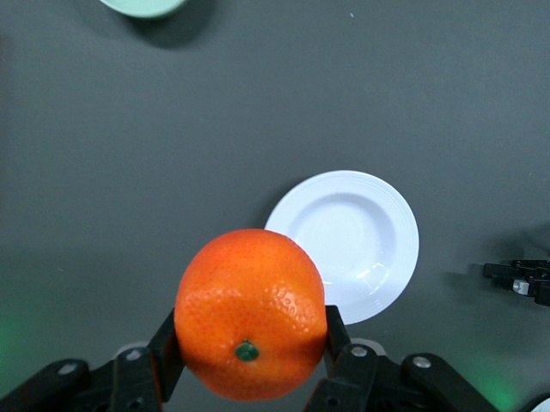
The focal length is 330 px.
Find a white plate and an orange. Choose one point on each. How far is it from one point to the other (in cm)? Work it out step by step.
White plate: at (350, 221), depth ≈ 47.5 cm
Orange: at (251, 319), depth ≈ 12.3 cm
Difference in the image plane ≈ 11.6 cm
Depth difference = 47.5 − 12.3 = 35.2 cm
Total distance = √(difference in the image plane² + depth difference²) = √(11.6² + 35.2²) = 37.1 cm
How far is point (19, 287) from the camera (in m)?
0.448
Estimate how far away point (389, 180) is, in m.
0.478
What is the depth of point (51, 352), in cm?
46.9
